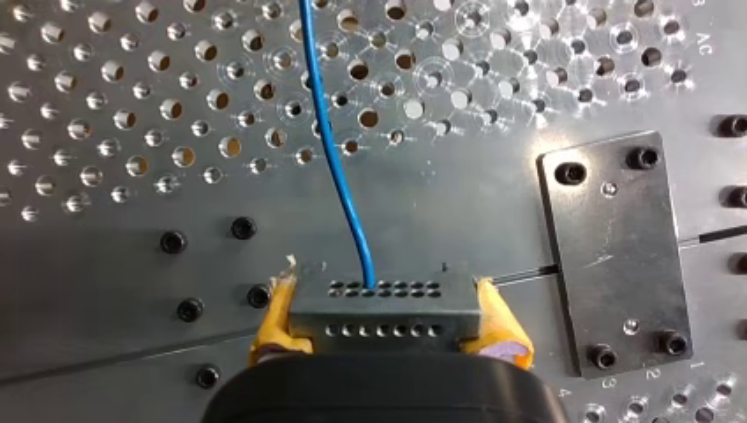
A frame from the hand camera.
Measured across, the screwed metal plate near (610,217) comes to 4.9 centimeters.
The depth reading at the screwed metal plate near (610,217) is 22.5 centimeters.
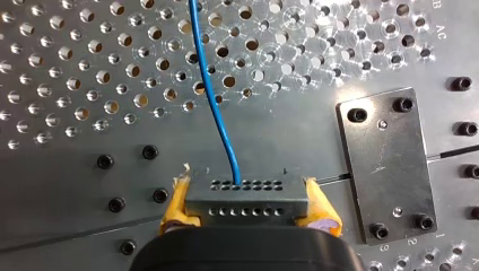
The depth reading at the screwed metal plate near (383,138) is 22.6 centimeters.
